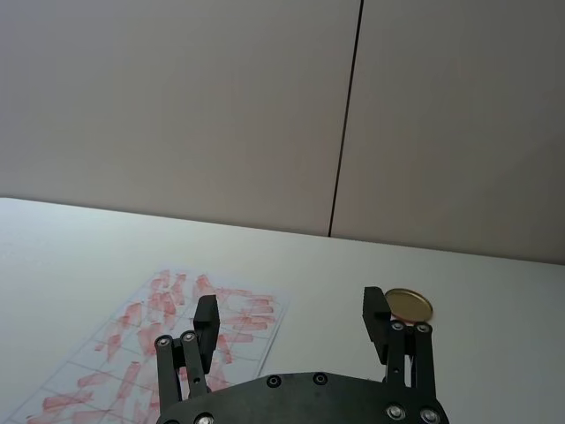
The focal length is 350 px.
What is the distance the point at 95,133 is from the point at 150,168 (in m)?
0.109

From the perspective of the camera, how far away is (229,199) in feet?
2.034

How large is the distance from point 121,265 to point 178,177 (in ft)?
0.605

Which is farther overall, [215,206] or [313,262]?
[215,206]

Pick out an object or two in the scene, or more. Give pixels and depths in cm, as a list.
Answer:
- flat gold disc (408, 306): 46.8 cm

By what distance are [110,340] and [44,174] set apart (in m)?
0.423

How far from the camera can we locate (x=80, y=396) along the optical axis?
0.333 metres

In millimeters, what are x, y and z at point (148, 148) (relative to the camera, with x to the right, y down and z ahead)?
(-228, -109, 598)

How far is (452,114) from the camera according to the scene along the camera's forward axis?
501 mm

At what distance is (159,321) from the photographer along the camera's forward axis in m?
0.419

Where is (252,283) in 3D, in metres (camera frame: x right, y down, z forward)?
(-0.041, 0.102, 0.491)

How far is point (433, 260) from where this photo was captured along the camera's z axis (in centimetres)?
56.7

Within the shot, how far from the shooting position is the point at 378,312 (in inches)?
6.21

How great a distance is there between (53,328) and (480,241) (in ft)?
2.086

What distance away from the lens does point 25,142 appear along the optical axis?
0.627 meters

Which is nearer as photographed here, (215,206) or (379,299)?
(379,299)

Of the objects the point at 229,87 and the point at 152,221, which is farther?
the point at 152,221

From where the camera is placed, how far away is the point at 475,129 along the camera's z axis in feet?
1.655
